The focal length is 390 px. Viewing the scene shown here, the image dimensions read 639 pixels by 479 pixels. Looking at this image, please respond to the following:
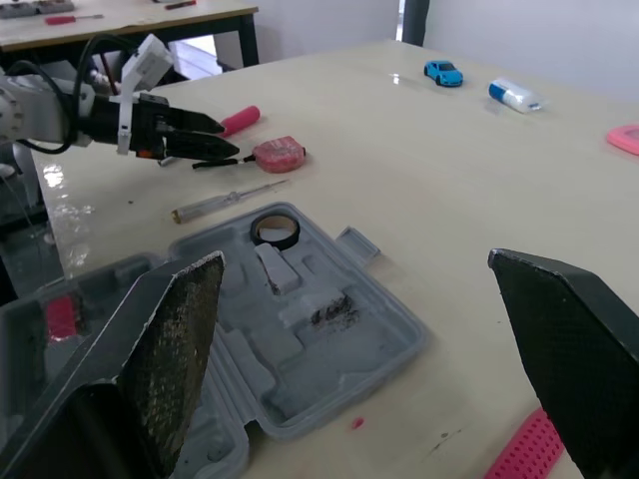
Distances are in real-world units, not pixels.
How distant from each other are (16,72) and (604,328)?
0.49m

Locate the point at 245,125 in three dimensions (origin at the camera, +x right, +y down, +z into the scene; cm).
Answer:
(-10.3, -16.1, 54.7)

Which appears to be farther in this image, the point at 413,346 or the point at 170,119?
the point at 170,119

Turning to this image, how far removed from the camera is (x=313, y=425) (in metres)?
0.21

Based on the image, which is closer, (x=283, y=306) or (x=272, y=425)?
(x=272, y=425)

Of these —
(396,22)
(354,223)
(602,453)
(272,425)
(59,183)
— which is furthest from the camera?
(396,22)

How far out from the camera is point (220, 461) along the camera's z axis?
197mm

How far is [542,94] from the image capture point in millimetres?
631

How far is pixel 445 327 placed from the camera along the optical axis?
0.891 feet

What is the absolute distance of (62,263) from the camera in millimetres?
354

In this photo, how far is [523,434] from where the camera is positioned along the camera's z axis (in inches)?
8.32

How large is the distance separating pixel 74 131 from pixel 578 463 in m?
0.44

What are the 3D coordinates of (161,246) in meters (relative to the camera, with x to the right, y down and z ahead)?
(-0.146, 0.006, 0.363)

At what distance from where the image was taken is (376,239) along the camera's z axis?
35.5cm

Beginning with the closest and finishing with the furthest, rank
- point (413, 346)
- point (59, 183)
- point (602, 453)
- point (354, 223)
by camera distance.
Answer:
point (602, 453), point (413, 346), point (354, 223), point (59, 183)

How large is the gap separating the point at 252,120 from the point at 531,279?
522 millimetres

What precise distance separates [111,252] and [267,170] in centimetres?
18.8

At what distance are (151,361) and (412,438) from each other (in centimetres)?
19.5

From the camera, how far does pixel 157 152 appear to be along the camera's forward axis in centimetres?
40.8

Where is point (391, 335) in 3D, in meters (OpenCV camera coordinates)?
(0.049, 0.064, 0.262)

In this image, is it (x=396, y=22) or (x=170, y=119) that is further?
(x=396, y=22)

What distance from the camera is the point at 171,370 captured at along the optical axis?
6.8 centimetres

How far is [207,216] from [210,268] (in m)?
0.32
